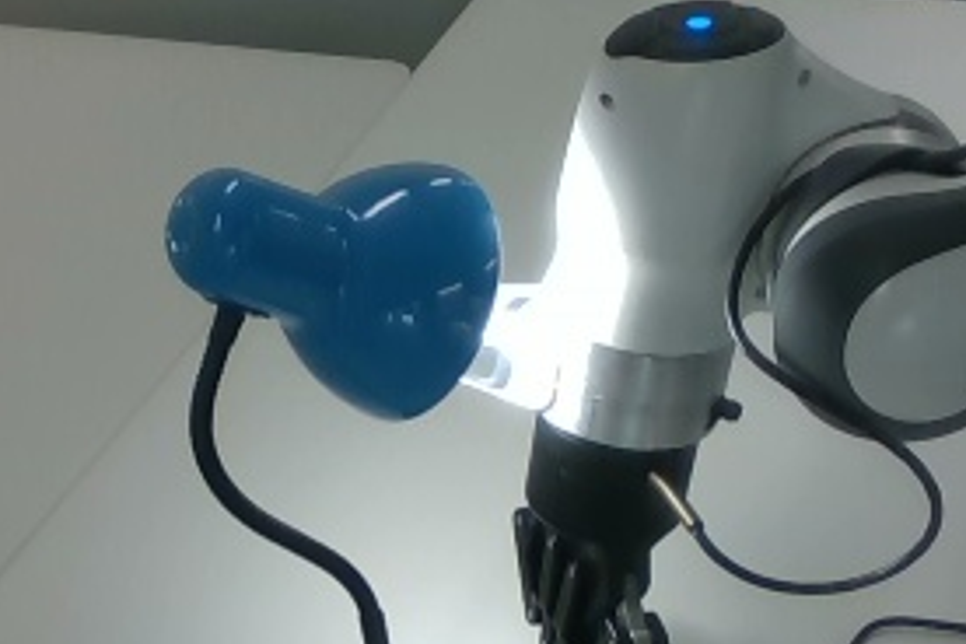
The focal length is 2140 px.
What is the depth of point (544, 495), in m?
0.957
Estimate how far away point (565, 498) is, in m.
0.947
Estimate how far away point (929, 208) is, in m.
0.796
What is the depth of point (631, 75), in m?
0.842
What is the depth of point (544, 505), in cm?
95.8
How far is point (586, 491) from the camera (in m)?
0.940
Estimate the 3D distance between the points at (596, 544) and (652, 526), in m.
0.026
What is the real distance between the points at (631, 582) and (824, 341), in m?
0.194
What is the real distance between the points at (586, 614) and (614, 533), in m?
0.054
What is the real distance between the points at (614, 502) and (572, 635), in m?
0.088
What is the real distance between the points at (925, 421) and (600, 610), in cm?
20.9
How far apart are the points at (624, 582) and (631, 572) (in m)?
0.007
